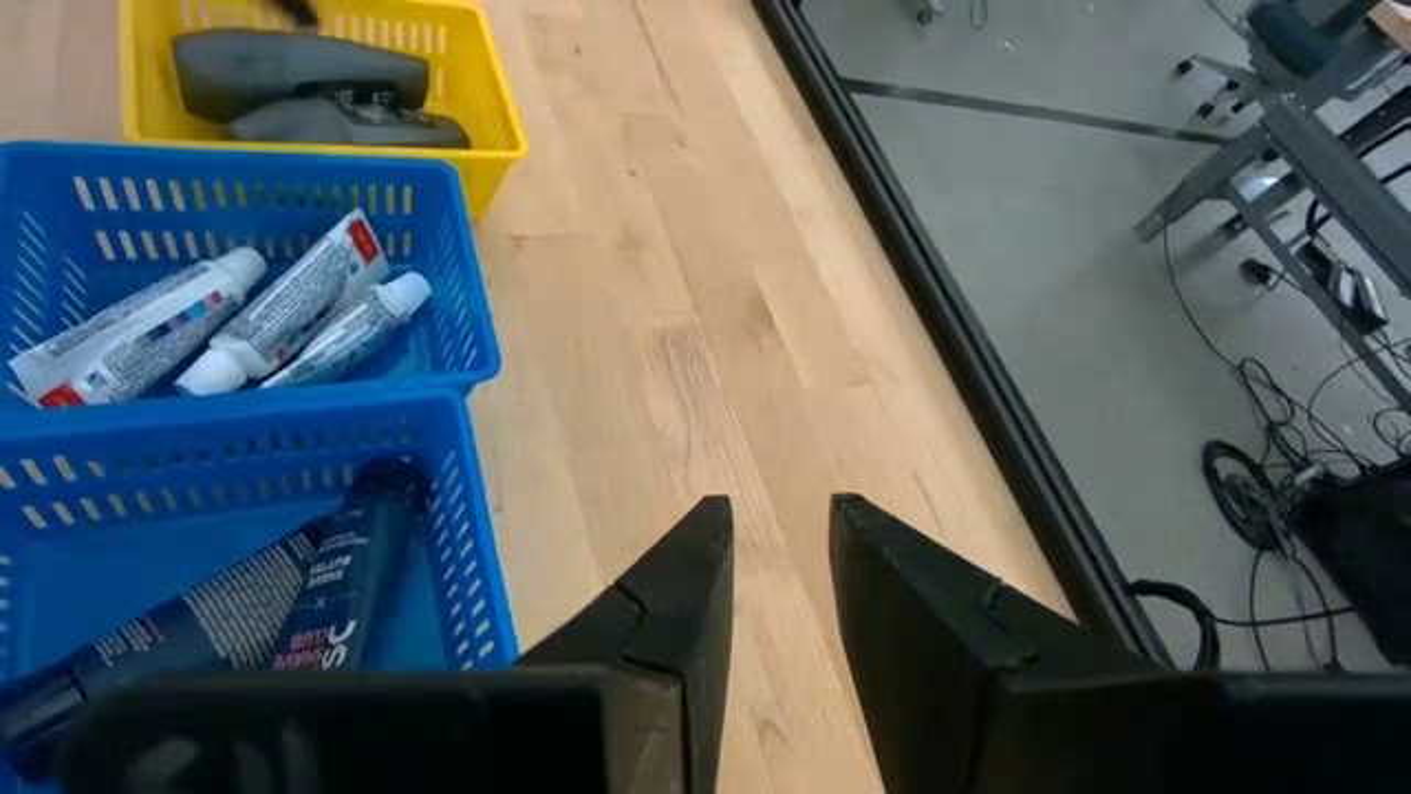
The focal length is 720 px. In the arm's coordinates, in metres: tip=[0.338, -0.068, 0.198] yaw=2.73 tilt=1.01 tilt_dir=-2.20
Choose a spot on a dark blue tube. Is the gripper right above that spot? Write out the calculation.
Dark blue tube: pixel (375, 526)
Where the gripper would land: (558, 745)
Offset right in the image ≈ -0.077 m
Offset up in the image ≈ 0.058 m
Image right, in the arm's axes = (cos(yaw), sin(yaw)) = (cos(2.73), sin(2.73)) = (-0.916, 0.400)
Image up, in the arm's axes = (-sin(yaw), cos(yaw)) = (-0.400, -0.916)
Move = offset right × image right + offset up × image up = -0.077 × (-0.916, 0.400) + 0.058 × (-0.400, -0.916) = (0.047, -0.084) m
Goal = tip + move = (0.338, -0.068) + (0.047, -0.084) = (0.385, -0.152) m
Length of the move = √(0.047² + (-0.084)²) = 0.096 m
Lined up (within 0.02 m)? 0.096 ≥ 0.02, so no
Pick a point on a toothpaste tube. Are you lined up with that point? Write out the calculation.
Toothpaste tube: pixel (360, 329)
Where the gripper would land: (558, 745)
Offset right in the image ≈ -0.105 m
Offset up in the image ≈ 0.144 m
Image right, in the arm's axes = (cos(yaw), sin(yaw)) = (cos(2.73), sin(2.73)) = (-0.916, 0.400)
Image up, in the arm's axes = (-sin(yaw), cos(yaw)) = (-0.400, -0.916)
Move = offset right × image right + offset up × image up = -0.105 × (-0.916, 0.400) + 0.144 × (-0.400, -0.916) = (0.039, -0.174) m
Goal = tip + move = (0.338, -0.068) + (0.039, -0.174) = (0.377, -0.242) m
Length of the move = √(0.039² + (-0.174)²) = 0.178 m
Lined up (within 0.02 m)? 0.178 ≥ 0.02, so no
